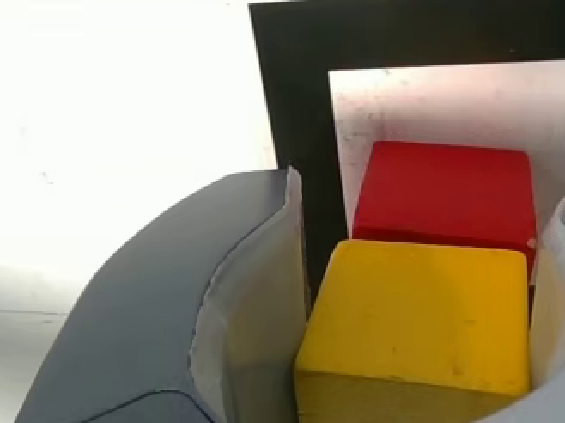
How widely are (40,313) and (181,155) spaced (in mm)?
102

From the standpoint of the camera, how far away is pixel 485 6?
0.505 ft

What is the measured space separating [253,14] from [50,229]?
108mm

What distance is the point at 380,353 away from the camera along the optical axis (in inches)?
4.46

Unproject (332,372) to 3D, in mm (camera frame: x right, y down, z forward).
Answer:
(8, 27, 111)

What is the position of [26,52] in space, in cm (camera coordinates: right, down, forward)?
(-7.1, -4.4, 19.0)

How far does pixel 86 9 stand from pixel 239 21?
0.042 m

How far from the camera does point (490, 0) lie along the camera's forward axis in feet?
0.501

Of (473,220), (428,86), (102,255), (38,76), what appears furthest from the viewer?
(102,255)

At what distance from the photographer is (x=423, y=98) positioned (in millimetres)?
170

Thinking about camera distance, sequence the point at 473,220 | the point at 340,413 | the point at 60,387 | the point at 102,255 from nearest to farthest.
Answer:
the point at 60,387
the point at 340,413
the point at 473,220
the point at 102,255

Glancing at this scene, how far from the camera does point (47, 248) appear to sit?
0.771 feet

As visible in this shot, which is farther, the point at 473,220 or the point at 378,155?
the point at 378,155

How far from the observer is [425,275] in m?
0.128

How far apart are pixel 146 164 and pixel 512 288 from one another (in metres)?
0.119

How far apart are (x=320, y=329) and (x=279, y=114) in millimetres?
80

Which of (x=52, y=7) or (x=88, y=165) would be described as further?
(x=88, y=165)

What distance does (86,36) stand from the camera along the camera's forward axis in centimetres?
18.3

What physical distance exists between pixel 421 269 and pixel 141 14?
9.9 cm

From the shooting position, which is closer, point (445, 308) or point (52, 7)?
point (445, 308)

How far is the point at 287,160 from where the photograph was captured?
0.626ft

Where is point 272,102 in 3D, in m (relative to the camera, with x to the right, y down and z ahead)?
(-0.003, -0.029, 0.181)

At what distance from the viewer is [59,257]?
0.774 feet
